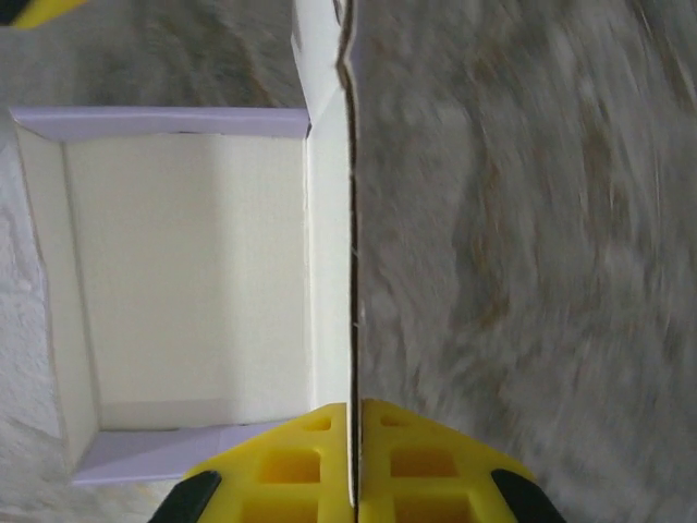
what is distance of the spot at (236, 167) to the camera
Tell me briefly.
It's 10 inches away.
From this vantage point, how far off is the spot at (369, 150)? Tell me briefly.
11 inches, roughly.
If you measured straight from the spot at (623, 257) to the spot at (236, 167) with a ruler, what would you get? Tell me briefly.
Straight line: 12 inches.
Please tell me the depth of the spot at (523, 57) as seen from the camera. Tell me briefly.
Its depth is about 12 inches.
